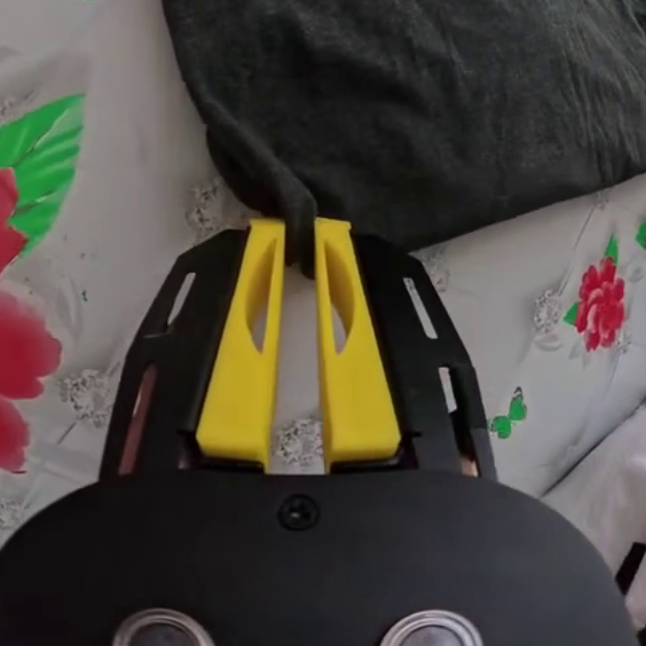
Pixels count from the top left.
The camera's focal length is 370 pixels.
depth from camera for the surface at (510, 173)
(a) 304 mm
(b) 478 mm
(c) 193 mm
(c)
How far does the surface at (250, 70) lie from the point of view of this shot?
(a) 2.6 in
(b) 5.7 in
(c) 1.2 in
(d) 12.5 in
(b)
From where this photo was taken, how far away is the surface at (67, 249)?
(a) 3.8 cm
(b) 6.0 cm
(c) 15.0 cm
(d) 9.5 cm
(c)
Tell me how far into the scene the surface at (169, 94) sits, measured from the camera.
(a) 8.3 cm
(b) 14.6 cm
(b)
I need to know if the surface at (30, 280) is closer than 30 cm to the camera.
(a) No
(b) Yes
(b)
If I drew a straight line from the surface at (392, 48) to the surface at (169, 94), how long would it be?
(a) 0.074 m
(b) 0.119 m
(b)
